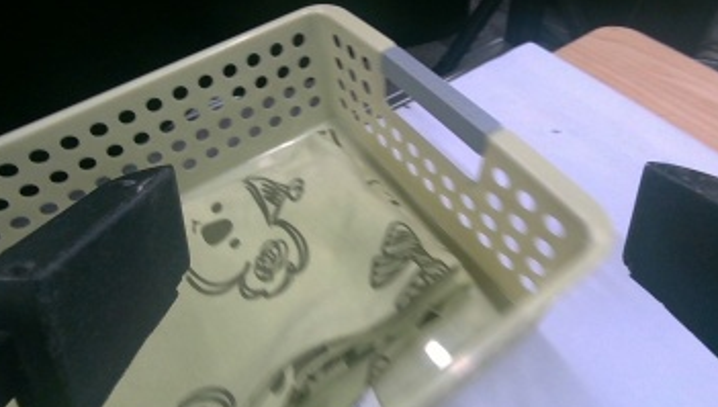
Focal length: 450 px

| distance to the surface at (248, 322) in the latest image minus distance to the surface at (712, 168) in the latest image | -53 mm |
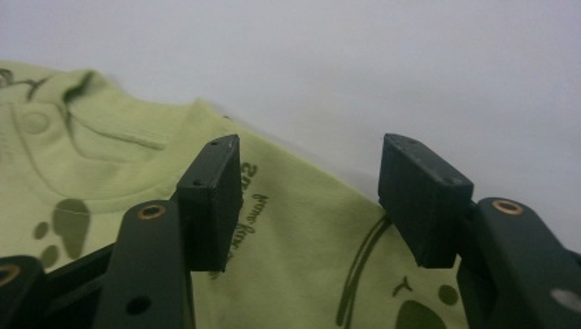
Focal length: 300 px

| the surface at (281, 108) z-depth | 137 mm |
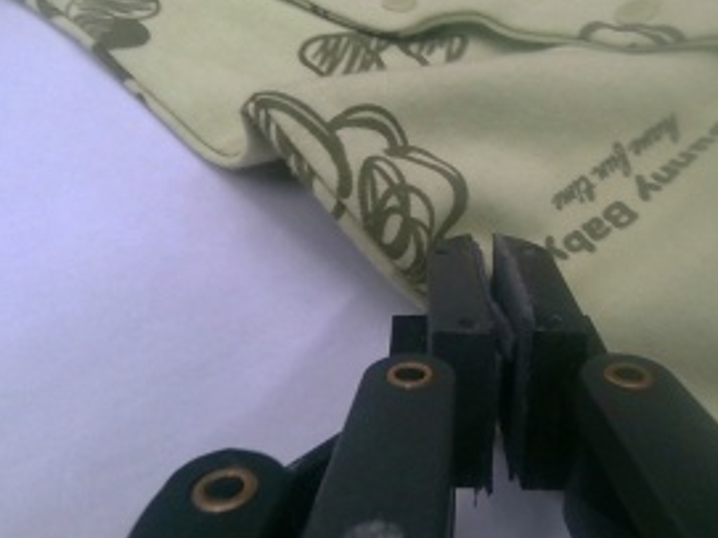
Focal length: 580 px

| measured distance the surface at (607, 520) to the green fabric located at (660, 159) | 77 mm |
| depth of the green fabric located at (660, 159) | 110 mm |
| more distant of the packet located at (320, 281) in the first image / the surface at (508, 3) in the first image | the surface at (508, 3) in the first image |
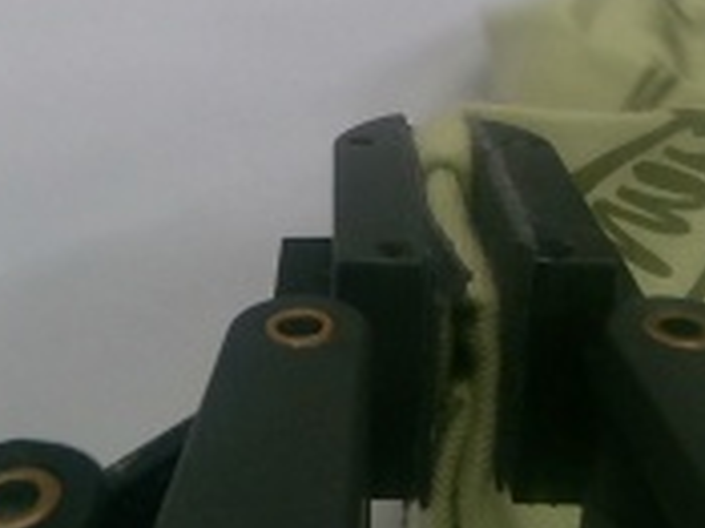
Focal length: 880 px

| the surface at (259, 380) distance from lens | 70 mm |
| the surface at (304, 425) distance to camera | 65 mm |
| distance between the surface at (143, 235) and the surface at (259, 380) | 106 mm |
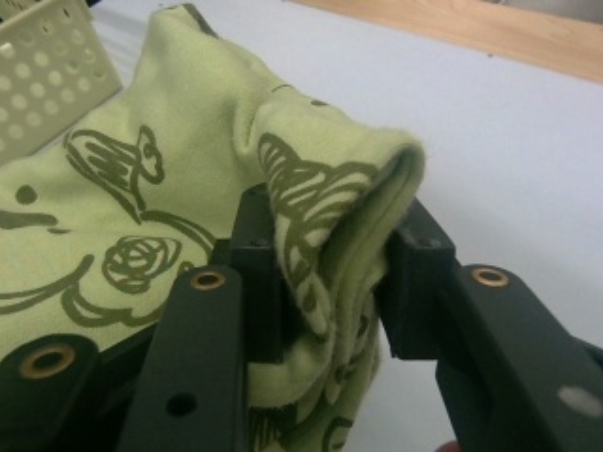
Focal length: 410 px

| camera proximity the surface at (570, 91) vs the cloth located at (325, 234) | the cloth located at (325, 234) |
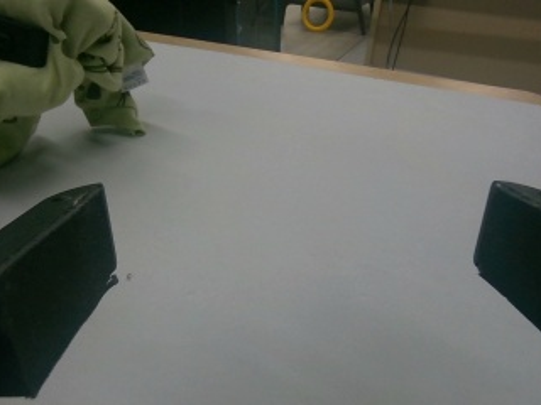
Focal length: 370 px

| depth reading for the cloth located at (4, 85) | 221 mm |
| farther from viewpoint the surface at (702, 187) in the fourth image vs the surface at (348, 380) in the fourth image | the surface at (702, 187) in the fourth image |
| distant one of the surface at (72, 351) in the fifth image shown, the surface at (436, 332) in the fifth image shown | the surface at (436, 332) in the fifth image shown |
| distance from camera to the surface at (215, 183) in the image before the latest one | 121 mm |
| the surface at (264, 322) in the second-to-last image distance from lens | 79 mm |
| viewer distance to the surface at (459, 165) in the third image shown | 109 mm |
